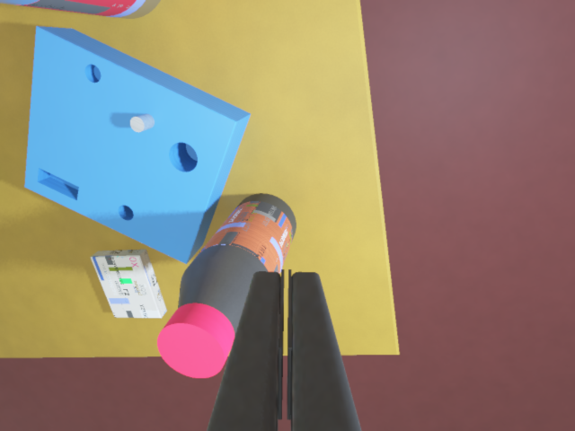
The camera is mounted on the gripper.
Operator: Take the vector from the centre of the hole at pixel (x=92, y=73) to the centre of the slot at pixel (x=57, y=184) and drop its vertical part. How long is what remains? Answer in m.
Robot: 0.085
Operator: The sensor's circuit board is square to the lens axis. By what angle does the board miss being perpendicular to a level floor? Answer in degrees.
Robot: 63
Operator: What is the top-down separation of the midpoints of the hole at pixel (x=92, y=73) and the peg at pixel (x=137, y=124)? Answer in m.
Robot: 0.040
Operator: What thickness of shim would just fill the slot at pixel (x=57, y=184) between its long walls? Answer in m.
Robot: 0.011
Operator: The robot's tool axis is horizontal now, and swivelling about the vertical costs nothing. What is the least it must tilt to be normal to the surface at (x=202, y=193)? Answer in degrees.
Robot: 90
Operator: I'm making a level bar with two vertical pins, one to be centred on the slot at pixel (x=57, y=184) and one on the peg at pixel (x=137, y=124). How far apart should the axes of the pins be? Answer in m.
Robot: 0.088
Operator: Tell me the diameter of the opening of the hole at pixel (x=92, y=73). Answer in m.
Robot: 0.010
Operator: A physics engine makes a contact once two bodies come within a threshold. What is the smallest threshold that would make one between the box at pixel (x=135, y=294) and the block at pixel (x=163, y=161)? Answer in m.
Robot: 0.028
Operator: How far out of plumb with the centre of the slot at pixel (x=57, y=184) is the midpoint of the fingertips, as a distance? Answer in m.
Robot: 0.189
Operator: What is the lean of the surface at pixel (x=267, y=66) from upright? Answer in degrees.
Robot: 90
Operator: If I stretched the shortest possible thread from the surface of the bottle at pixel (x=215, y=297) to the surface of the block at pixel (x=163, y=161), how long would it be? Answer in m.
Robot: 0.014
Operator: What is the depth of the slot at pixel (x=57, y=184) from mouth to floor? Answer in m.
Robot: 0.011
